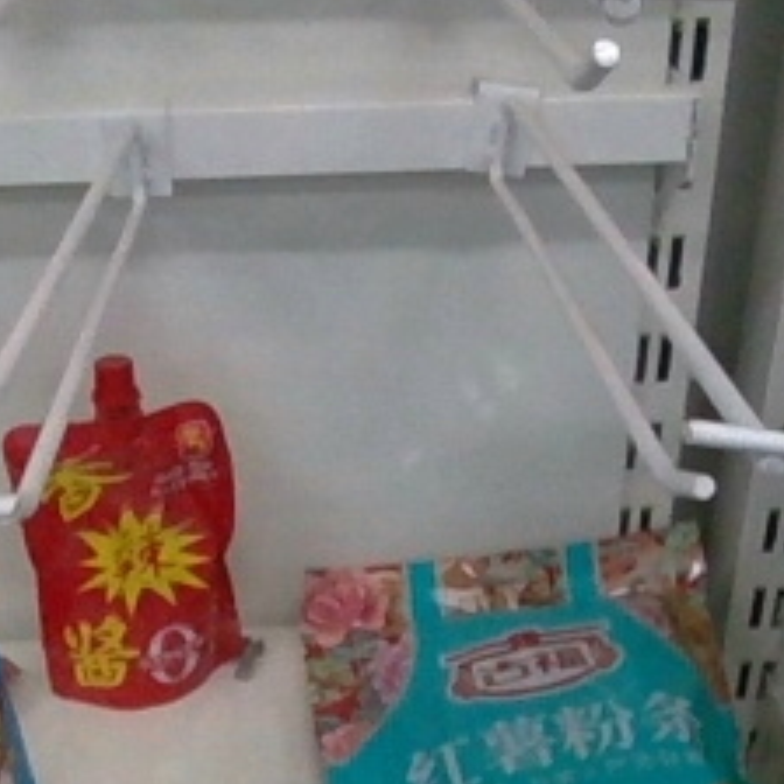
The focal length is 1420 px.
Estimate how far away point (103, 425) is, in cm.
60.3
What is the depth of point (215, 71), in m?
0.571
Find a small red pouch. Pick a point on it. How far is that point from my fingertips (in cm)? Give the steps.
Where the fingertips would meet: at (456, 760), depth ≈ 10.0 cm
Small red pouch: at (131, 530), depth ≈ 63.3 cm
Ahead = object depth - fingertip depth = 63.3 - 10.0 = 53.3 cm
Right of the fingertips ≈ -9.9 cm
Down from the fingertips ≈ 1.7 cm
Distance = √(ahead² + right² + down²) = √(53.3² + (-9.9)² + 1.7²) = 54.2 cm
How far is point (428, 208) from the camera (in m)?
0.617
